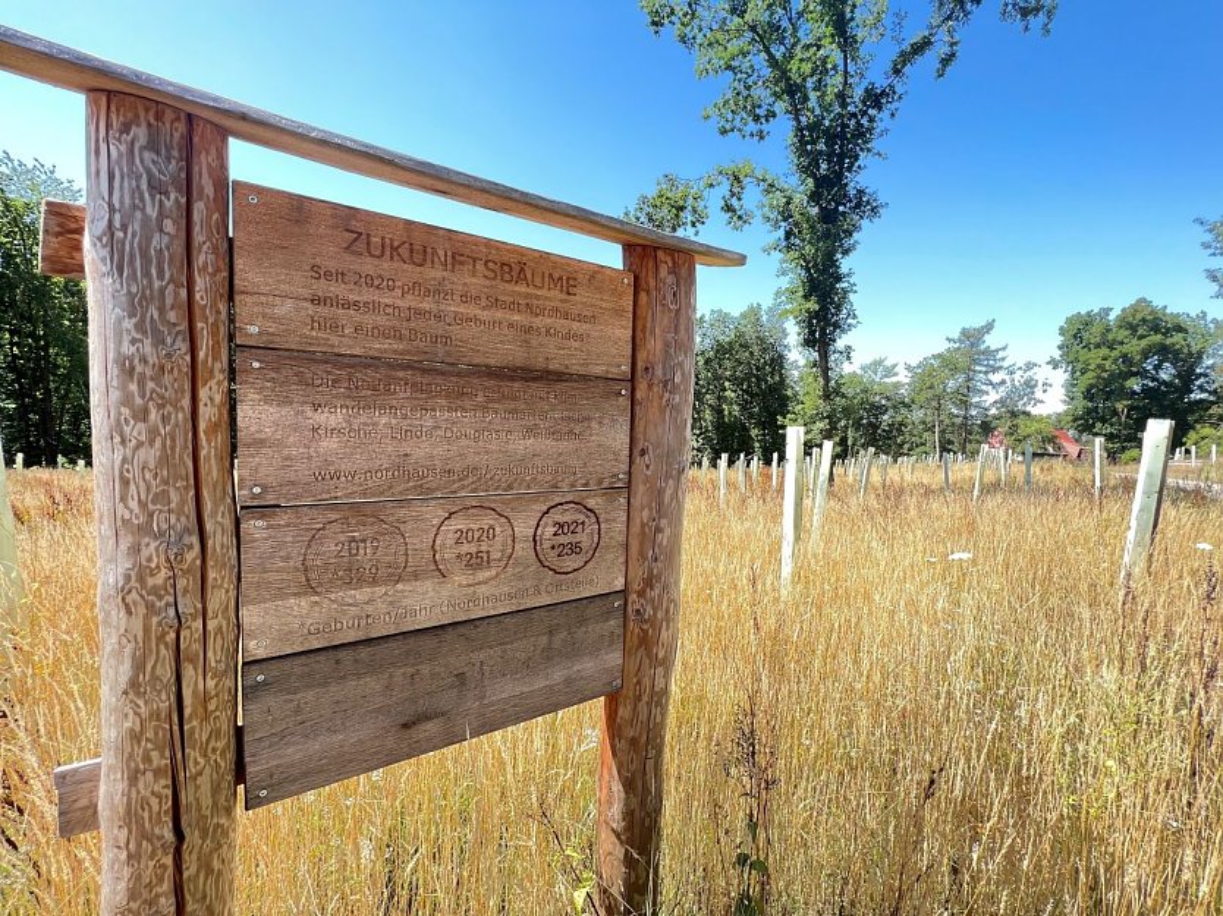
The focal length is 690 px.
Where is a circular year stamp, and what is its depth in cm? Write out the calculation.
Pixel: (355, 560)
Opposite edges: (305, 573), (406, 545)
Span in pixels = sqrt((406 - 305)**2 + (573 - 545)**2) = 105 px
Real span ~ 20.6 cm
Distance = focal length * real span / span in pixels = 690 * 20.6 / 105 = 135.4 cm
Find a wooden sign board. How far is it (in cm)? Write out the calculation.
Pixel: (418, 487)
Opposite edges: (409, 755), (427, 227)
Span in pixels = sqrt((427 - 409)**2 + (755 - 227)**2) = 528 px
Real span ~ 108.8 cm
Distance = focal length * real span / span in pixels = 690 * 108.8 / 528 = 142.2 cm
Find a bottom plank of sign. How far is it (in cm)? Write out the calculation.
Pixel: (421, 692)
Opposite edges: (245, 742), (623, 630)
Span in pixels = sqrt((623 - 245)**2 + (742 - 630)**2) = 394 px
Real span ~ 82.8 cm
Distance = focal length * real span / span in pixels = 690 * 82.8 / 394 = 145.0 cm
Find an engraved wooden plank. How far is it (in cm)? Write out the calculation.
Pixel: (418, 290)
Opposite edges: (233, 258), (629, 329)
Span in pixels = sqrt((629 - 233)**2 + (329 - 258)**2) = 402 px
Real span ~ 81.4 cm
Distance = focal length * real span / span in pixels = 690 * 81.4 / 402 = 139.7 cm
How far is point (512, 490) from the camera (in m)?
1.56
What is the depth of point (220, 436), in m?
1.22
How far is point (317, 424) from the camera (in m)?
1.29
